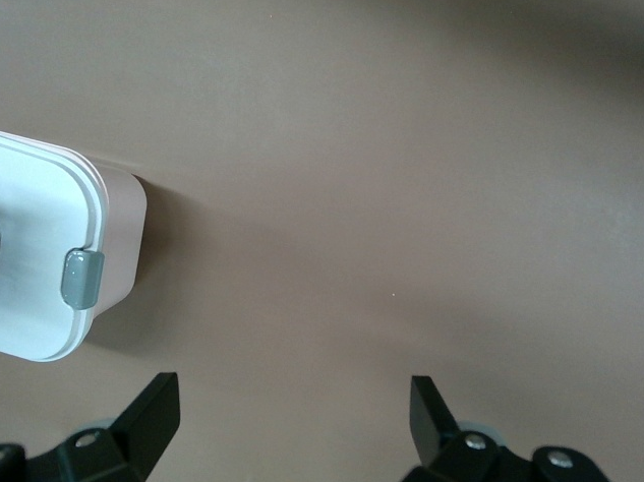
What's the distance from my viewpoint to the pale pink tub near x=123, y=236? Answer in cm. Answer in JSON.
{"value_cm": 48.0}

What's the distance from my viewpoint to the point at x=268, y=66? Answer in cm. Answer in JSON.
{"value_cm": 51.3}

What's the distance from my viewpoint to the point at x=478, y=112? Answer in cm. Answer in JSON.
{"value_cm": 49.8}

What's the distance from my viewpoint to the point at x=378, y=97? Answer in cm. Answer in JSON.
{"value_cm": 50.6}

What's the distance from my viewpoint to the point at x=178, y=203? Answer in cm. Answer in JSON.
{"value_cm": 55.1}

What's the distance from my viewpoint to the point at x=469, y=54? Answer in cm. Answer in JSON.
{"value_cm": 48.9}

